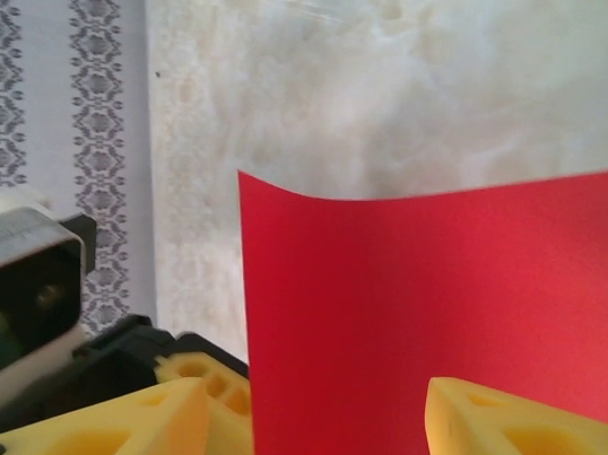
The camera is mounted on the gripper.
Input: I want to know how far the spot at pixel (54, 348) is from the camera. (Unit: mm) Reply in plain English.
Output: 154 millimeters, roughly.
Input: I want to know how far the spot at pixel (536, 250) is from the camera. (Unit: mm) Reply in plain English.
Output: 135 millimeters, roughly.
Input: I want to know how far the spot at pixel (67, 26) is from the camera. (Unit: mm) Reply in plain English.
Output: 654 millimeters, roughly.
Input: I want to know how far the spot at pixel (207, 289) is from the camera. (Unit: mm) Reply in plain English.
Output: 443 millimeters, roughly.
